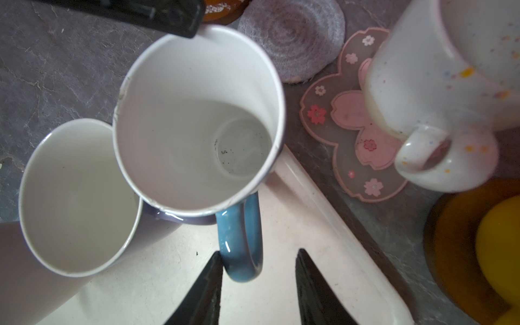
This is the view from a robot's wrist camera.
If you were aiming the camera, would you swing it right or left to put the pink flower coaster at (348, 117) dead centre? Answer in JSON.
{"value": "right"}
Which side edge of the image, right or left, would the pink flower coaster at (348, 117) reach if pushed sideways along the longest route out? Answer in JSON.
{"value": "left"}
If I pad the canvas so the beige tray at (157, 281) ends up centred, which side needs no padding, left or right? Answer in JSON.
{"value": "right"}
